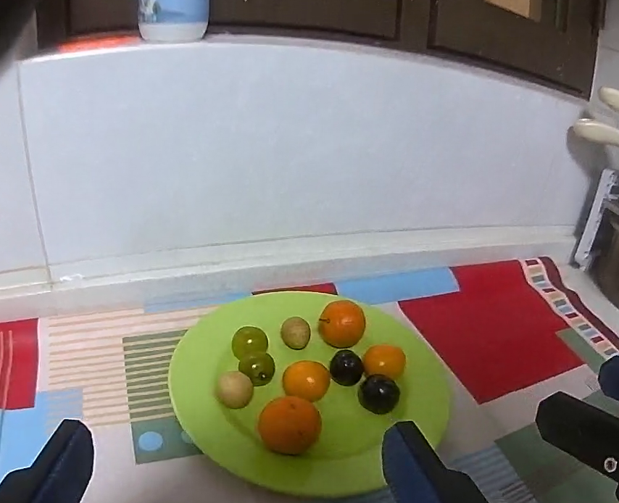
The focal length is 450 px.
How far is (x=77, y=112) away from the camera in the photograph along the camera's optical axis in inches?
12.11

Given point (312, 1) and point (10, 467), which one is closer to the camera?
point (10, 467)

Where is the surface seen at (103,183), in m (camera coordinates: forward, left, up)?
(0.344, 0.171, 0.061)

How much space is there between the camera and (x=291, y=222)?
435mm

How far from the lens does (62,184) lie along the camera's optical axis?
32.8 cm

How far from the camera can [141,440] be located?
0.275 meters

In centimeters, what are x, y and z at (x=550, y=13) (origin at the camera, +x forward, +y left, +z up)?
(51.9, -36.6, 35.6)

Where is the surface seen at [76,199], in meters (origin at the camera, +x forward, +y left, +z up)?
(0.340, 0.195, 0.049)

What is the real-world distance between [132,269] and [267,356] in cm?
15.7

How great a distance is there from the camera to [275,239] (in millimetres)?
437

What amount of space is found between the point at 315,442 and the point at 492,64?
1.643ft

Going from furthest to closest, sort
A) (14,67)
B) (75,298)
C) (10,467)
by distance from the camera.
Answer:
(75,298) > (14,67) > (10,467)

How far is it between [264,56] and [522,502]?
40.0 centimetres

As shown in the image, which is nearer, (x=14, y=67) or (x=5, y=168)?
(x=14, y=67)

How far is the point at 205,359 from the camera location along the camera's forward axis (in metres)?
0.338

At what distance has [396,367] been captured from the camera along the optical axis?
0.346 meters

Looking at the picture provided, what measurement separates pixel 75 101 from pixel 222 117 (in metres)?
0.123

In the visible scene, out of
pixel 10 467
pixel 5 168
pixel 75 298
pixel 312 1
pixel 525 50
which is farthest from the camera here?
pixel 525 50

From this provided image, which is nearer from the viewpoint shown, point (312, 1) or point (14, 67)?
point (14, 67)

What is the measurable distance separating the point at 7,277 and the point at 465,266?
0.506 metres

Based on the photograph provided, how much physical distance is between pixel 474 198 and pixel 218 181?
0.310 m

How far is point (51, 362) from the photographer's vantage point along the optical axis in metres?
0.322

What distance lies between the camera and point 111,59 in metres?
0.300
